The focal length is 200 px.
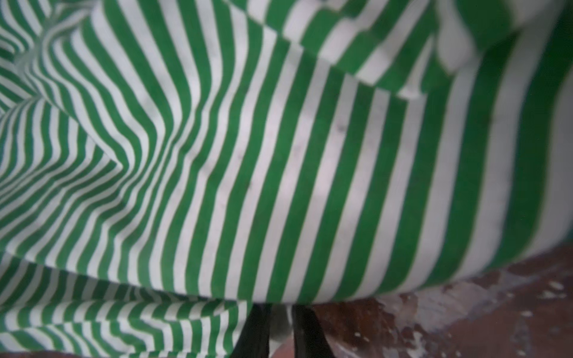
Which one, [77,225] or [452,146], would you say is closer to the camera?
[452,146]

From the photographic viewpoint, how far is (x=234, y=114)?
0.214 ft

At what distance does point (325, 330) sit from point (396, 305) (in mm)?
35

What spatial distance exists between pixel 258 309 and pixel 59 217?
0.092m

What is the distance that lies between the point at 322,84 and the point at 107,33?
67 millimetres

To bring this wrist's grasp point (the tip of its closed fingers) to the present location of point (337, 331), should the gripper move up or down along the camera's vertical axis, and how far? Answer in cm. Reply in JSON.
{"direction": "down", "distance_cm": 1.7}

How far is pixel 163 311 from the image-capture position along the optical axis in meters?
0.085

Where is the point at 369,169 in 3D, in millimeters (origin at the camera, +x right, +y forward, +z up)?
(26, 58, 3)

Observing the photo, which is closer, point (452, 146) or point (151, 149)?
point (452, 146)

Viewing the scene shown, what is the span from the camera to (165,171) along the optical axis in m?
0.077

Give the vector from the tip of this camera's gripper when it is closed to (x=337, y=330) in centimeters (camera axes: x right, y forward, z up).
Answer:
(2.9, 0.1, -1.7)

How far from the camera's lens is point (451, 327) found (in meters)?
0.081

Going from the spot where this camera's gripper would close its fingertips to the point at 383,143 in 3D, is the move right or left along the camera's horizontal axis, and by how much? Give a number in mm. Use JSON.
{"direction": "right", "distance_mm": 31}

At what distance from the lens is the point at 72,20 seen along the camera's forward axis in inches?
2.58

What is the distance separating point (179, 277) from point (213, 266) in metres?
0.013

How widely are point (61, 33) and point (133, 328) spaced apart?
10.7 cm

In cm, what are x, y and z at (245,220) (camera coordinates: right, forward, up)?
(-1.1, 6.5, -1.2)

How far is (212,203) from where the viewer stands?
6.8 centimetres

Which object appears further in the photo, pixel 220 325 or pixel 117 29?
pixel 220 325

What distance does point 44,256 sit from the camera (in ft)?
0.267

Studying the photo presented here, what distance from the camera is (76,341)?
9.1 centimetres

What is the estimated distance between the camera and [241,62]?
6.2 cm

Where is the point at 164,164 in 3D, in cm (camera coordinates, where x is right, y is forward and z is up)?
(-4.4, 7.8, 0.6)

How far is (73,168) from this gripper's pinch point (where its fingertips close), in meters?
0.112

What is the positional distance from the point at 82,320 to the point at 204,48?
4.32 inches
